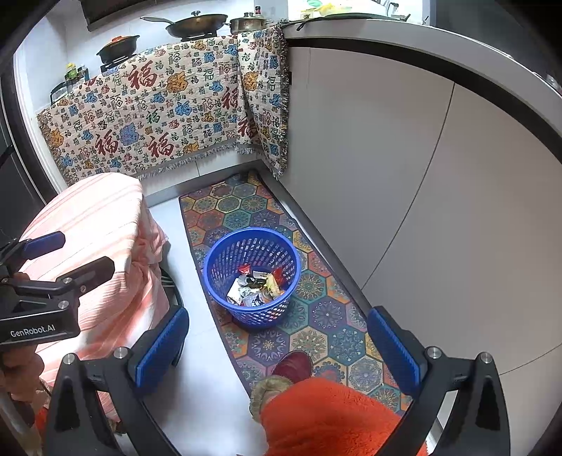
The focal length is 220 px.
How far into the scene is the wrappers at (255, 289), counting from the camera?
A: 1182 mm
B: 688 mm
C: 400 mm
B: 688 mm

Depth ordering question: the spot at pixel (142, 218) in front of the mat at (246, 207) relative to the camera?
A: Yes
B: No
A: Yes

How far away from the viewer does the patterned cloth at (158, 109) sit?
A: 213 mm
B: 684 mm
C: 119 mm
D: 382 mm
B: 684 mm

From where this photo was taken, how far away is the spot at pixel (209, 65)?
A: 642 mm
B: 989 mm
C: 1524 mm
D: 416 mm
A: 642 mm

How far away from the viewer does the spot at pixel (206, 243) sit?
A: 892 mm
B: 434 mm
A: 892 mm

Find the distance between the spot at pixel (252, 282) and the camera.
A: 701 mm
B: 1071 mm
A: 701 mm

